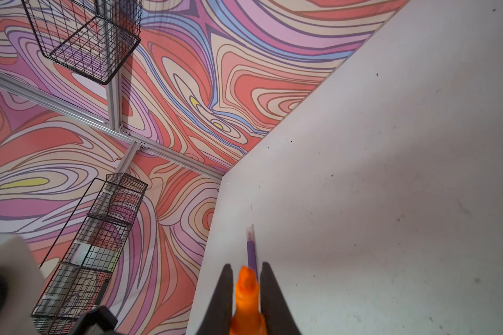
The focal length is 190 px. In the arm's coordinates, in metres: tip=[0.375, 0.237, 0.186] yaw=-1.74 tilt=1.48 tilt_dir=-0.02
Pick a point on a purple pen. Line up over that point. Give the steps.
Purple pen: pixel (251, 251)
Going straight down, the gripper lands at: (430, 329)
Error right in the image: about -0.228 m
Error up in the image: about 0.171 m
Image right, in the arm's axes = (cos(yaw), sin(yaw)) = (cos(-1.74), sin(-1.74)) = (-0.168, -0.986)
Image up, in the arm's axes = (-sin(yaw), cos(yaw)) = (0.986, -0.168)
Move = error right * image right + error up * image up = -0.228 * (-0.168, -0.986) + 0.171 * (0.986, -0.168) = (0.207, 0.196) m
Target = tip + move = (0.375, 0.237) + (0.207, 0.196) = (0.582, 0.433) m
Distance to move = sqrt(0.207^2 + 0.196^2) = 0.285 m
Lined up already (within 0.02 m)? 0.285 >= 0.02, so no
